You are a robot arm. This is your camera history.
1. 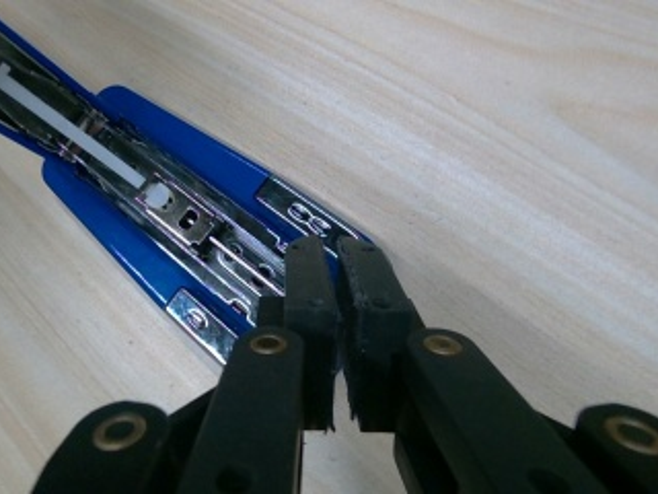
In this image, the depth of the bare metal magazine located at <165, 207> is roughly 148 millimeters.
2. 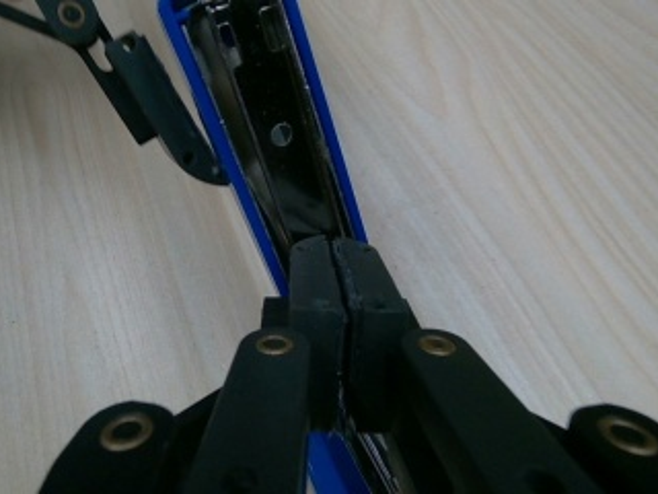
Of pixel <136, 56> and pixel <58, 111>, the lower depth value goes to pixel <136, 56>.
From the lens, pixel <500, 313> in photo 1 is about 132 millimeters away.
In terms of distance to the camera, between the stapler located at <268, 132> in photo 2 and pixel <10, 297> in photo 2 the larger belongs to pixel <10, 297> in photo 2.
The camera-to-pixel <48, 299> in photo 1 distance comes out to 158 millimeters.
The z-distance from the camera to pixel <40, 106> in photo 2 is 193 millimeters.
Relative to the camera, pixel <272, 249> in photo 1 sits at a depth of 135 millimeters.
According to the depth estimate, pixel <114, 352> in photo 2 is 156 millimeters from the camera.
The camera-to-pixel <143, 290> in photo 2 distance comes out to 165 millimeters.
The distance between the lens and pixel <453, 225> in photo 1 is 141 millimeters.
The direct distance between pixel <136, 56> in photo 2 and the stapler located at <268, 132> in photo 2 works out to 35 millimeters.
